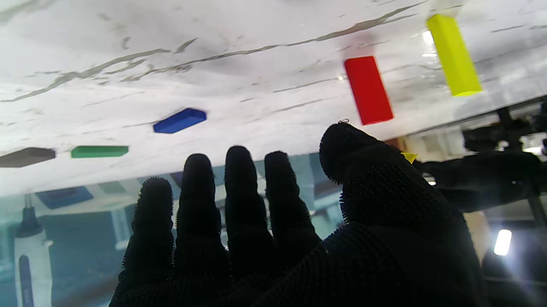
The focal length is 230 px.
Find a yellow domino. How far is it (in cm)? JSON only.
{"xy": [462, 79], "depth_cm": 11.8}
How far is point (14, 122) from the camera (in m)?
0.135
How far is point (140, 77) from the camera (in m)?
0.119
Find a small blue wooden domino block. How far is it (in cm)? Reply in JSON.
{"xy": [190, 116], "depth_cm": 17.3}
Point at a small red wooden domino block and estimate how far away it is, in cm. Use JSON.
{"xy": [361, 68], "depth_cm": 15.0}
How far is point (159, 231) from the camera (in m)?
0.114
